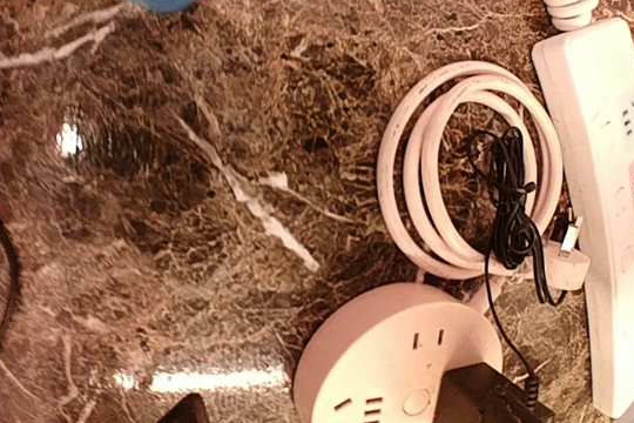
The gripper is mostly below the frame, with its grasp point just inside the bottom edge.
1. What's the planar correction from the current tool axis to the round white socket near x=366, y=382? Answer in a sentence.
It's 0.4 inches right and 1.7 inches down in the gripper's frame.
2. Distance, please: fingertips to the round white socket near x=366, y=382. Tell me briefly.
approx 2.5 inches
